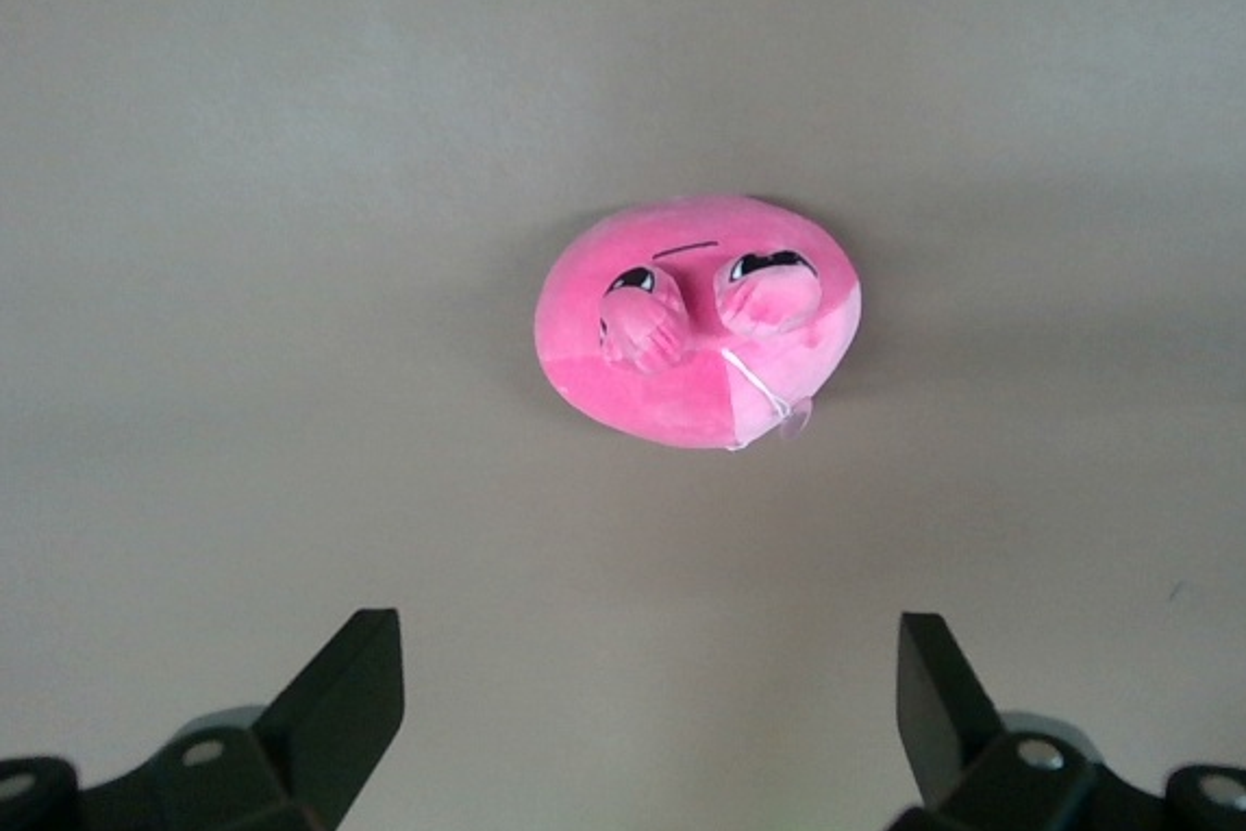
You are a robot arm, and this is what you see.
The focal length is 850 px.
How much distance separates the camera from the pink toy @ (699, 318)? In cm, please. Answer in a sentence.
From the viewpoint of this photo, the pink toy @ (699, 318) is 42.6 cm away.
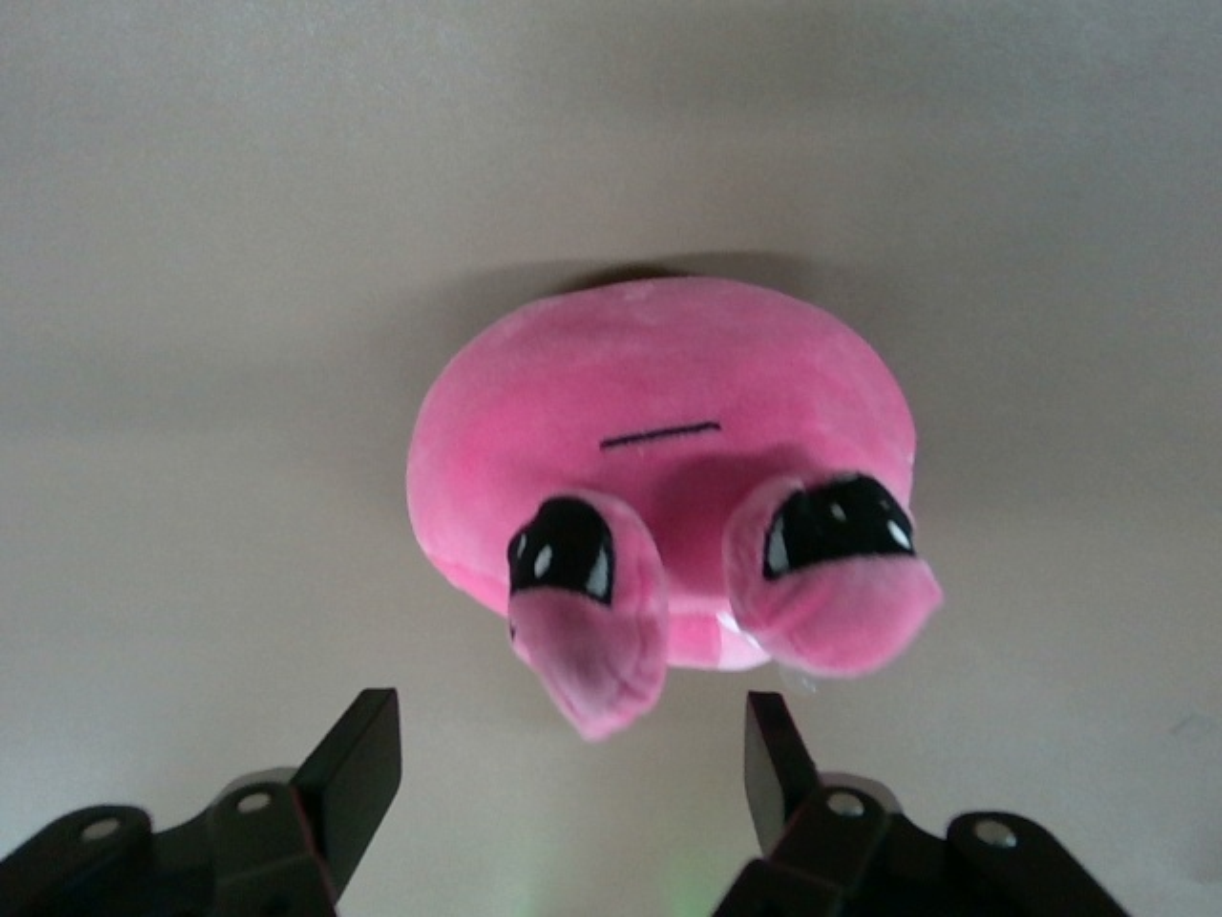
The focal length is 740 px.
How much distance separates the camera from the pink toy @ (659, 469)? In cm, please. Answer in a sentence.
From the viewpoint of this photo, the pink toy @ (659, 469) is 21.1 cm away.
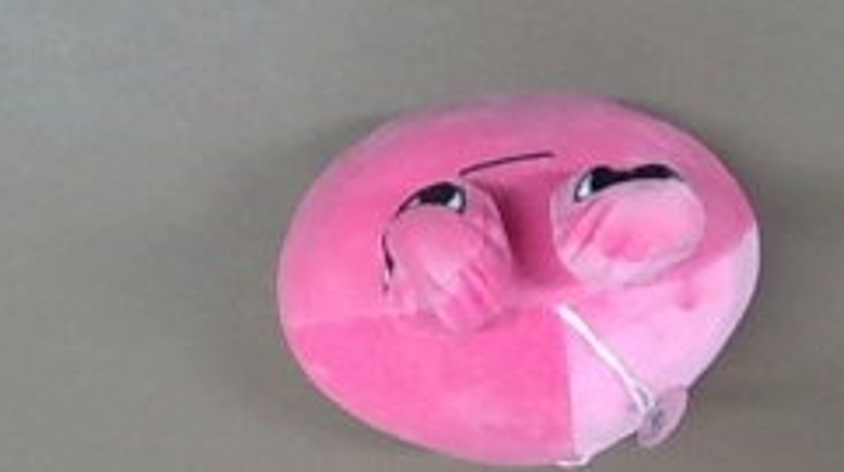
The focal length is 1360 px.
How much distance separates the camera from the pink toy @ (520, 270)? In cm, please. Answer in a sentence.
From the viewpoint of this photo, the pink toy @ (520, 270) is 47.6 cm away.
